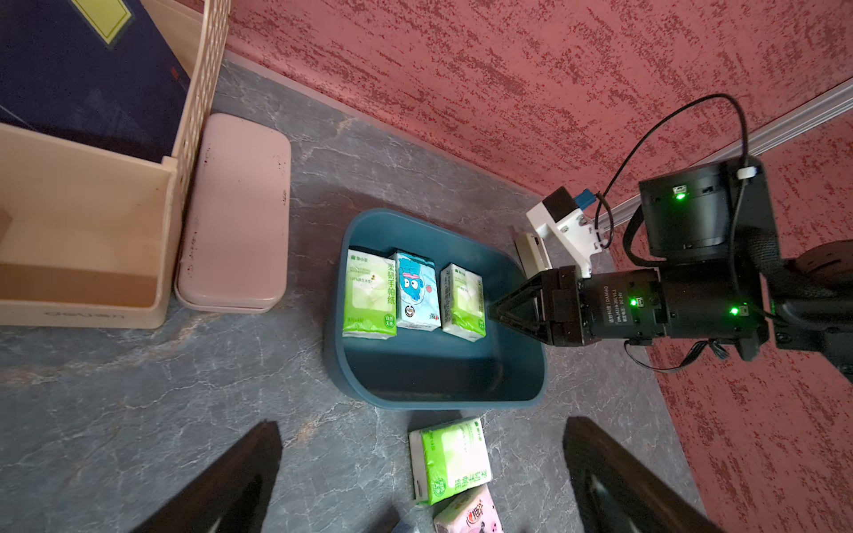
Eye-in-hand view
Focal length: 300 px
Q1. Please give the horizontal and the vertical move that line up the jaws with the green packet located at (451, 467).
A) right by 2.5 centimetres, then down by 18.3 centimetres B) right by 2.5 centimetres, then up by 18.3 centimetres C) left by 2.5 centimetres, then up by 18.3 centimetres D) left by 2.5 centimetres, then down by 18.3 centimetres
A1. A

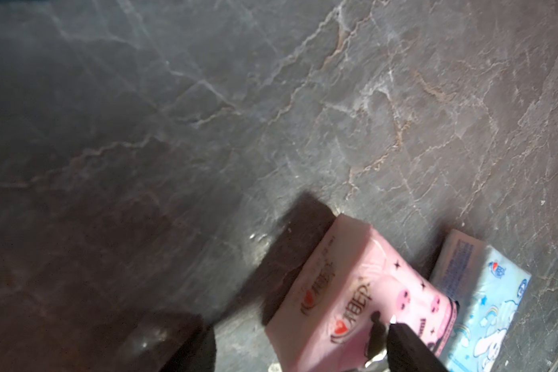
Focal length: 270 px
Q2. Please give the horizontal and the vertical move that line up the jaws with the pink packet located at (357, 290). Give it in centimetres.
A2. right by 1.8 centimetres, then up by 1.9 centimetres

